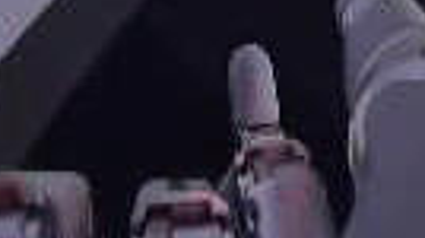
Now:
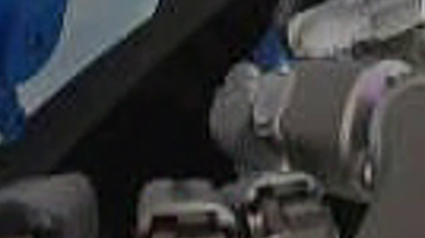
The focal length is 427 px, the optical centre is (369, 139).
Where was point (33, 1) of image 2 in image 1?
out of view
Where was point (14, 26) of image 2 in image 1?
out of view
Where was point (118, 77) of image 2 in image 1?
out of view
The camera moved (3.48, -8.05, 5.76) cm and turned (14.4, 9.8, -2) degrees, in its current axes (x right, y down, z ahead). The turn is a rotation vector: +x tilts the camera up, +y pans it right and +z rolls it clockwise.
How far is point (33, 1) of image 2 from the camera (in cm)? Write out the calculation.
Same point in image 1: out of view, so can't triangulate
Estimated depth ≈ 14.4 cm
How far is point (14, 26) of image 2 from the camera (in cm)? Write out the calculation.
Same point in image 1: out of view, so can't triangulate
Estimated depth ≈ 13.8 cm
